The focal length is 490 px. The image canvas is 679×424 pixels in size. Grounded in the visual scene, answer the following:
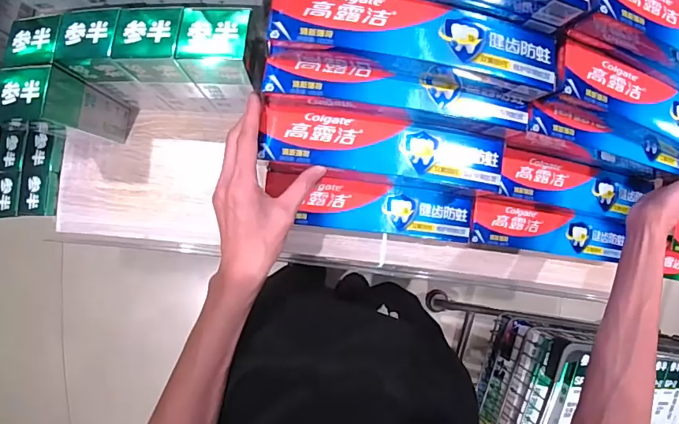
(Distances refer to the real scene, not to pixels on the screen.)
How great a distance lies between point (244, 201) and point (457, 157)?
0.686 ft

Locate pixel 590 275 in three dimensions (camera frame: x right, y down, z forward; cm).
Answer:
(36.2, 8.1, 62.8)

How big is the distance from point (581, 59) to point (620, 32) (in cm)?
6.4

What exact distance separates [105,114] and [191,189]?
146 mm

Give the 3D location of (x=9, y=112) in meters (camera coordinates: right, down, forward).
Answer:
(-0.266, -0.094, 0.322)

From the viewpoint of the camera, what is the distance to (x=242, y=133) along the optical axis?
0.409 meters

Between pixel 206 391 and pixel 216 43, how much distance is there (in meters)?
0.282

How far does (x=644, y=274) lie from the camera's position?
41.4 cm

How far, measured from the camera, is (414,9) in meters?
0.363

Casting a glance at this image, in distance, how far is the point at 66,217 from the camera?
0.546 m

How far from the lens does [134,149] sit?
0.559 metres

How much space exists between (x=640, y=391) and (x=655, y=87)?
29.5 centimetres

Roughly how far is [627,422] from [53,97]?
1.859ft

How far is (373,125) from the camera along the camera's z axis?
1.478 feet

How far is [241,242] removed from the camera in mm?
406

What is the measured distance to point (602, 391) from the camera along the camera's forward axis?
1.206 feet

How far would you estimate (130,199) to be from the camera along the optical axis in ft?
1.835

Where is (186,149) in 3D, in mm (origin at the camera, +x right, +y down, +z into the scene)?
(-187, -81, 577)
